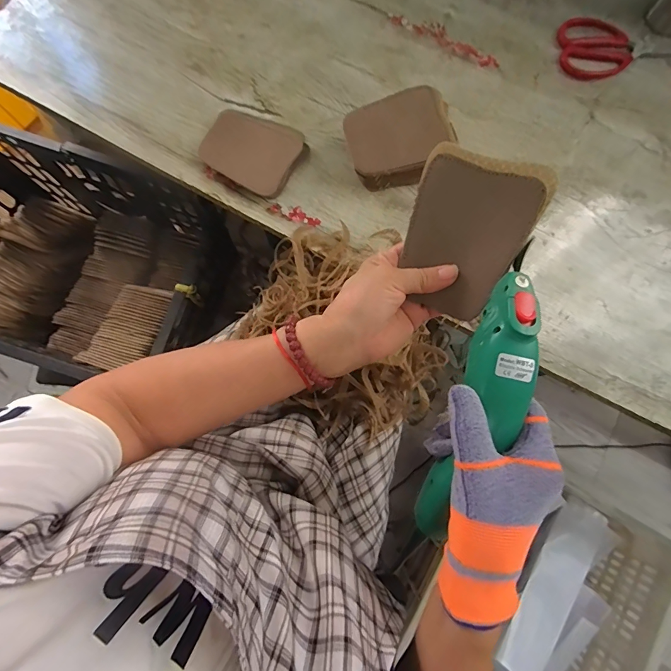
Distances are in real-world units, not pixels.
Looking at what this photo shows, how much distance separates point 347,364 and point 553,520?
2.312 ft

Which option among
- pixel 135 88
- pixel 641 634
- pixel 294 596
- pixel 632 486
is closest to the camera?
pixel 294 596

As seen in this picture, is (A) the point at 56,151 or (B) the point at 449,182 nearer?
(B) the point at 449,182

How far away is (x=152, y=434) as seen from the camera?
313mm

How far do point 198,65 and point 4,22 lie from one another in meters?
0.264

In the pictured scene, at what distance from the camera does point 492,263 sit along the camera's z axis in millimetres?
289

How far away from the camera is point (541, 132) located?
20.67 inches

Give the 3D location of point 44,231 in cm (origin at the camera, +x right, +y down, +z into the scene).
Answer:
(-56.6, -20.2, 74.4)

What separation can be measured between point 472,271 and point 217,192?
0.347m

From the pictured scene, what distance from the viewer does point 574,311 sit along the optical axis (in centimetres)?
46.6

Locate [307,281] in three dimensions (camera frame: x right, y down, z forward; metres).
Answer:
(-0.032, -0.061, 0.435)

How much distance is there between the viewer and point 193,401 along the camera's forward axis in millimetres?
308

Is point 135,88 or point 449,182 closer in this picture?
point 449,182

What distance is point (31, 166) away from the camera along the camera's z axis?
0.694m

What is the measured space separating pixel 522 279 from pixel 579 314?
25.9 centimetres

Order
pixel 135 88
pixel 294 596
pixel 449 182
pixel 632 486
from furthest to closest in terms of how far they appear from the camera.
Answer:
pixel 632 486
pixel 135 88
pixel 449 182
pixel 294 596

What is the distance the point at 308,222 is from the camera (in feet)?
1.588

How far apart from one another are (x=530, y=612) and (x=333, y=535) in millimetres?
621

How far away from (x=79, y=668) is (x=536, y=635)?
0.771m

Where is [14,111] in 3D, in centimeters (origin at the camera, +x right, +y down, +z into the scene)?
(-89.3, -62.4, 106.5)

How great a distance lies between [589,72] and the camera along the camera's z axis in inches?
21.34

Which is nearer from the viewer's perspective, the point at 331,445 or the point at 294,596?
the point at 294,596

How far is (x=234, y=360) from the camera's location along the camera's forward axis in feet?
0.994
